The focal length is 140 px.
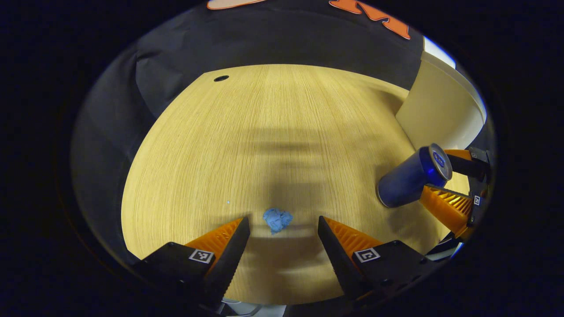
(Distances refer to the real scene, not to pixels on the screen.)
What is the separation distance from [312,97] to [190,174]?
0.899 feet

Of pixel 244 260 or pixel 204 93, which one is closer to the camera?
pixel 244 260

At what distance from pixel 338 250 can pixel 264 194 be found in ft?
0.342

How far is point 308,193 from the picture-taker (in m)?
0.156

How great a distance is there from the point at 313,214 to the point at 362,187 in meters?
0.078

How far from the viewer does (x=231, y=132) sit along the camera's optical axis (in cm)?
20.4

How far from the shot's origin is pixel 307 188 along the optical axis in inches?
6.26

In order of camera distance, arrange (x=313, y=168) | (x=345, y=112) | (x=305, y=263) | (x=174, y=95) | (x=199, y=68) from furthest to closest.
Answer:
(x=174, y=95) > (x=199, y=68) > (x=345, y=112) > (x=313, y=168) > (x=305, y=263)

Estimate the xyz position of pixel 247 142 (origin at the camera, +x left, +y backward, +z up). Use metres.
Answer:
(0.048, -0.193, 0.027)

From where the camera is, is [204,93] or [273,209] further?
[204,93]

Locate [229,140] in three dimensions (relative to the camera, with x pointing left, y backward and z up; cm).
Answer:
(7.8, -19.6, 3.2)

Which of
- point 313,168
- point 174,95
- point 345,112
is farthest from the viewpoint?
point 174,95

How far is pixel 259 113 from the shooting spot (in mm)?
230

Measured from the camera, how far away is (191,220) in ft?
0.428

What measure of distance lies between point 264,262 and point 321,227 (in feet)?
0.250

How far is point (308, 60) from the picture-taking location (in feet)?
1.172

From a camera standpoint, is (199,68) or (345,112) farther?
(199,68)

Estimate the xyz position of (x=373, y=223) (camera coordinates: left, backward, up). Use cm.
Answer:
(-11.6, -13.1, -9.1)

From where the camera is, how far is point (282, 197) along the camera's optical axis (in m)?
0.153

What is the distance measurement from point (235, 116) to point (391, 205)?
0.289 meters

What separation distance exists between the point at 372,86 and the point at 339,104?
0.248 m

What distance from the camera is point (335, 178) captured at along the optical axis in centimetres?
16.5

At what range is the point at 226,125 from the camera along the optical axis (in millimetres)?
214
